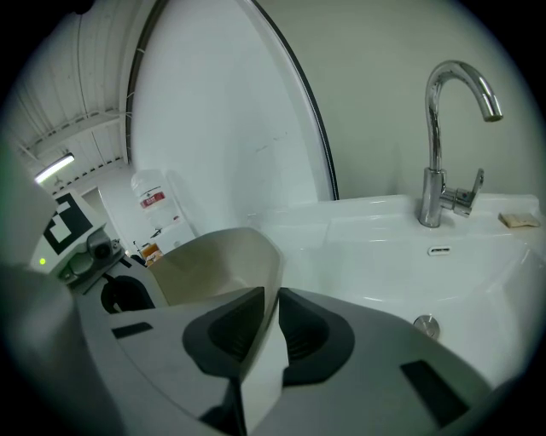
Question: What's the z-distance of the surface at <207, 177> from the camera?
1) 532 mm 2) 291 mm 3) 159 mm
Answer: 1)

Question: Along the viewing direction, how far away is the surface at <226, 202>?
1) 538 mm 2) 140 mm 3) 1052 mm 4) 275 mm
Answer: 1)

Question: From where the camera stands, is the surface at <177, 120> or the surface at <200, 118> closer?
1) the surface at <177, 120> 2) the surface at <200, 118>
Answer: 2)

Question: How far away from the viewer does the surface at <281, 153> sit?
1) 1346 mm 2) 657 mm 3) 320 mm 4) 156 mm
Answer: 3)

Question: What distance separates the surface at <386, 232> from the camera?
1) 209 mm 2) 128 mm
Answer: 1)

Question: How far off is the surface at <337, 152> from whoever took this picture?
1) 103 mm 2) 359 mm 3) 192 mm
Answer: 2)

